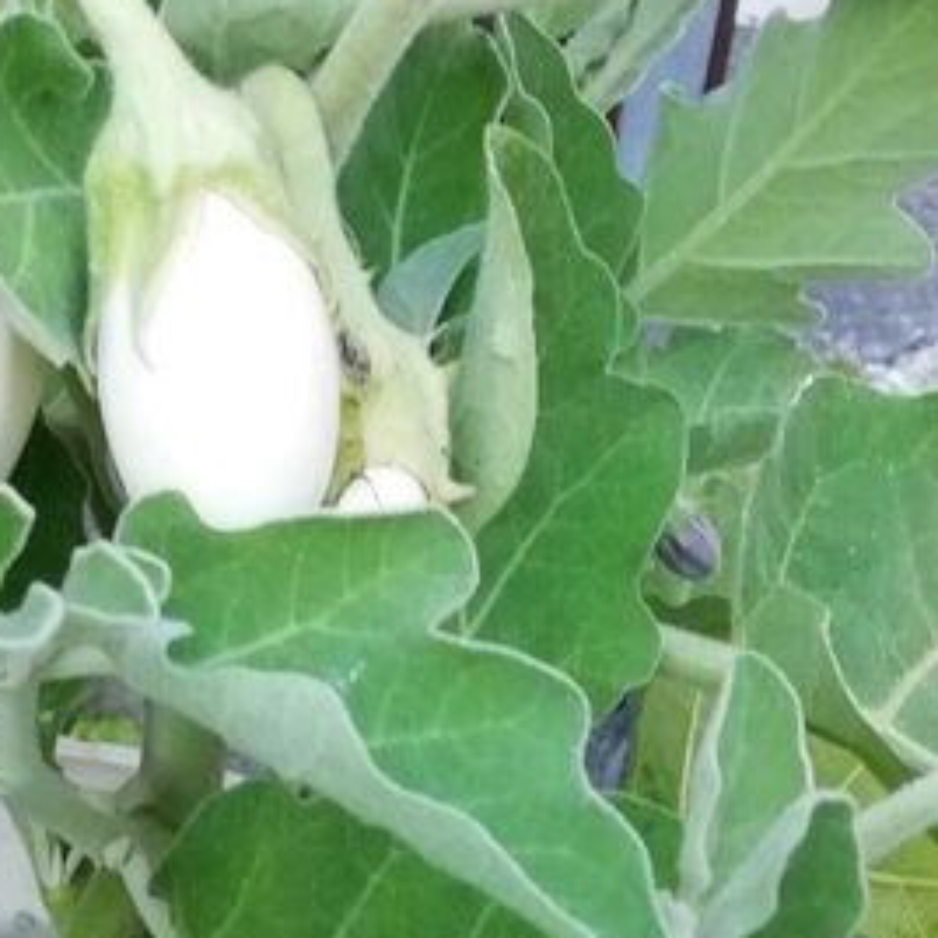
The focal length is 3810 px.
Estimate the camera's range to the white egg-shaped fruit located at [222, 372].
Approx. 516 mm
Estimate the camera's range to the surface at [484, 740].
Approx. 481 mm
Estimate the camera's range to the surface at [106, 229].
Approx. 519 mm
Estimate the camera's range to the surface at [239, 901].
Approx. 554 mm
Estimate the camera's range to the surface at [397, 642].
Approx. 489 mm
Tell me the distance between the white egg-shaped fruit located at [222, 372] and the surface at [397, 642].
Approx. 49 mm
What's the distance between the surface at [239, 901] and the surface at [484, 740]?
Approx. 85 mm
